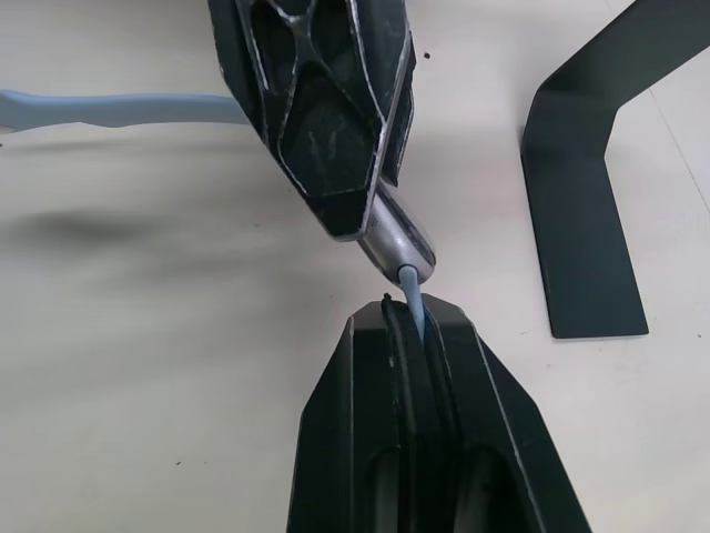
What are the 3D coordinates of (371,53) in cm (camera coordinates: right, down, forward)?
(0.2, -3.0, 6.1)

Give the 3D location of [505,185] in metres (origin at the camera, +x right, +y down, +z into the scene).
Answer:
(0.070, -0.037, 0.204)

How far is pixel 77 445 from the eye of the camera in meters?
0.120

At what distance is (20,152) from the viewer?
0.134 meters

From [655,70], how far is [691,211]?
98mm

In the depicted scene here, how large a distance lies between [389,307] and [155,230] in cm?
9.6

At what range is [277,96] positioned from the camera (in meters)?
0.064

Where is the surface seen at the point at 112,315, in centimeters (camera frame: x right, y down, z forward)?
(-7.4, 1.5, 13.2)

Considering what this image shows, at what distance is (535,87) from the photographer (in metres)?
0.234

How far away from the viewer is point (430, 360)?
71 mm

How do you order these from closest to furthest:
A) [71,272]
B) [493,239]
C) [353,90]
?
[353,90], [71,272], [493,239]

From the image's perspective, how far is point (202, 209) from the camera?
149 mm

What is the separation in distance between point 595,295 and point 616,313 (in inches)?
0.53

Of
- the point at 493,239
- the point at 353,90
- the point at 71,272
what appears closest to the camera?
the point at 353,90

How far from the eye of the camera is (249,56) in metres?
0.063

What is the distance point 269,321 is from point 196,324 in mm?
23

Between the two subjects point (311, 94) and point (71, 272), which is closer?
point (311, 94)

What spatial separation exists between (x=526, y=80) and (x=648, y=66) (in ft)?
0.189

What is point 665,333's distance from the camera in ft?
0.685

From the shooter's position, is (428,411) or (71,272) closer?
(428,411)

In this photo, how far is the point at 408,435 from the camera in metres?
0.059

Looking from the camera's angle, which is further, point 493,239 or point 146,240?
point 493,239

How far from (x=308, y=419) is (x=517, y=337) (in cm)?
13.9
